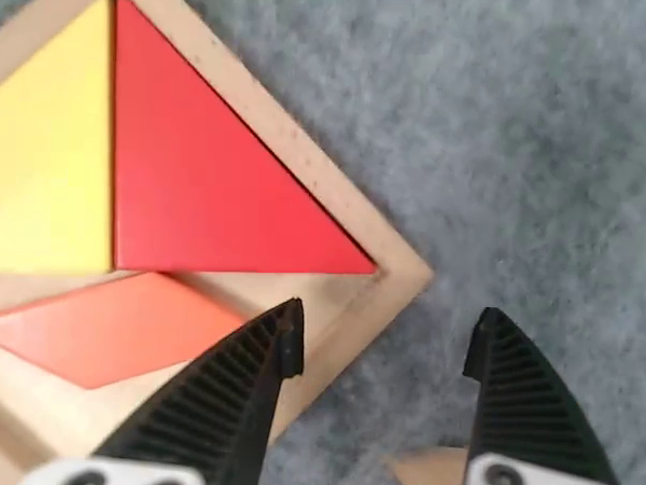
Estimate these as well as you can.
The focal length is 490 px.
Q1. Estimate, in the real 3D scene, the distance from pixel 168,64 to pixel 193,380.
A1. That's roughly 80mm.

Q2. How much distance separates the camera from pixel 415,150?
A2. Around 145mm.

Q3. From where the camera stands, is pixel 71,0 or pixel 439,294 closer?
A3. Closer: pixel 71,0

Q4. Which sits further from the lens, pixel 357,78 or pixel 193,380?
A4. The farther one is pixel 357,78.

